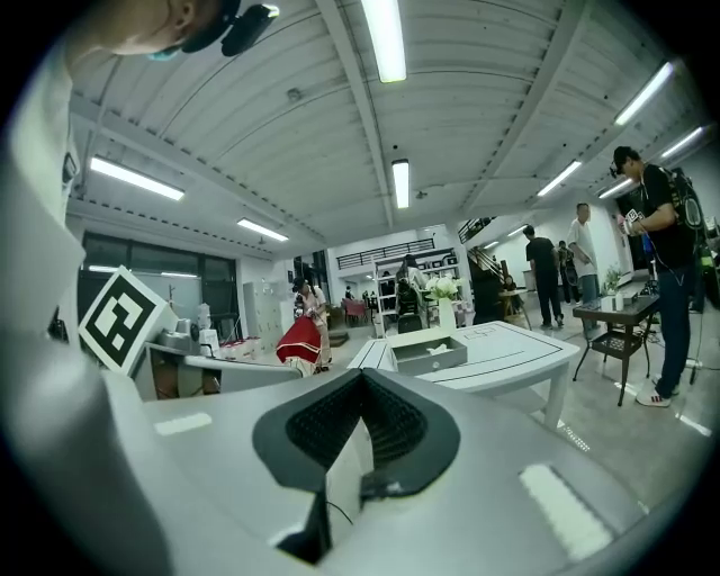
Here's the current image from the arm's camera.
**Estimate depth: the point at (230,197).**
Approximately 2.07 meters

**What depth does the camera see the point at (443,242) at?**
Approximately 4.00 meters

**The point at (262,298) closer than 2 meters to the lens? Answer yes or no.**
No

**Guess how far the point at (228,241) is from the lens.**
Approximately 3.48 meters

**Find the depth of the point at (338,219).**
Approximately 3.62 meters

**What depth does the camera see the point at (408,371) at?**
Approximately 0.48 meters

